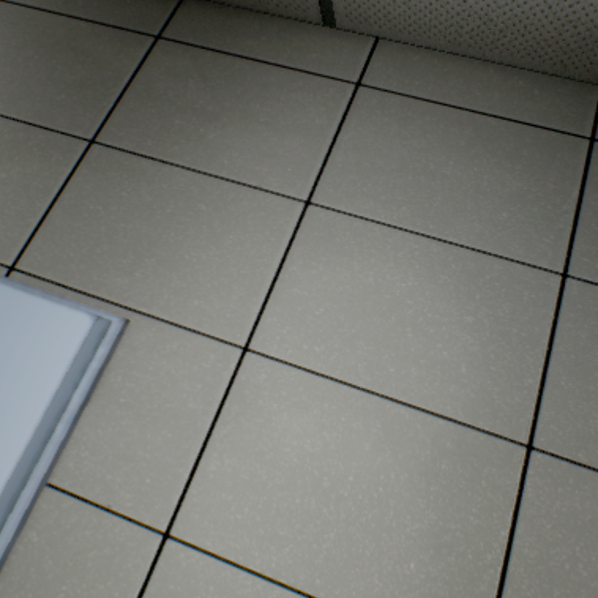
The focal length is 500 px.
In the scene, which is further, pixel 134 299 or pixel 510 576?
pixel 134 299

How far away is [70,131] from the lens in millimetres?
1866

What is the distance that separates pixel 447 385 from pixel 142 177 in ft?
3.90

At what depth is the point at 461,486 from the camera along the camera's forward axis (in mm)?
1310

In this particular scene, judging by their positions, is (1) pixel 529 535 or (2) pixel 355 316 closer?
(1) pixel 529 535

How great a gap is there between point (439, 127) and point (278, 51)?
0.68m

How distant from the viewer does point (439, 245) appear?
4.86 feet

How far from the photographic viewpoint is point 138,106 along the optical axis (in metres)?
1.84

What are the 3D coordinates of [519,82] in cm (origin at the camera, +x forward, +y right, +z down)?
(157, 76, -75)

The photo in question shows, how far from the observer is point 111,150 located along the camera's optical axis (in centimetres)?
181

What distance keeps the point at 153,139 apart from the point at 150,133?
0.10 feet

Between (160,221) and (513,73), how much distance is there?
1.30m

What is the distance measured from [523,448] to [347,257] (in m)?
0.71

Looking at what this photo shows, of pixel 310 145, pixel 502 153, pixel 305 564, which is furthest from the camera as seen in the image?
pixel 310 145

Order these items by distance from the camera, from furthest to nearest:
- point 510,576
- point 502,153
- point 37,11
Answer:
point 37,11, point 502,153, point 510,576

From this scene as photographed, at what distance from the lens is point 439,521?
1.30 m

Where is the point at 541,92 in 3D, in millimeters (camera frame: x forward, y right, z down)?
(1540, 829, -706)

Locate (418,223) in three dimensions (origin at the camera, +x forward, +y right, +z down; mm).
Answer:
(1512, 377, -240)

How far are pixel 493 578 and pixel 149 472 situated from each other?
0.91 m

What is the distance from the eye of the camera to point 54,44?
2.00m

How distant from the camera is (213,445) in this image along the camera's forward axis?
147 centimetres

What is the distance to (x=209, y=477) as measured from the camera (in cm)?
145

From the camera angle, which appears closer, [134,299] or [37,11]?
[134,299]
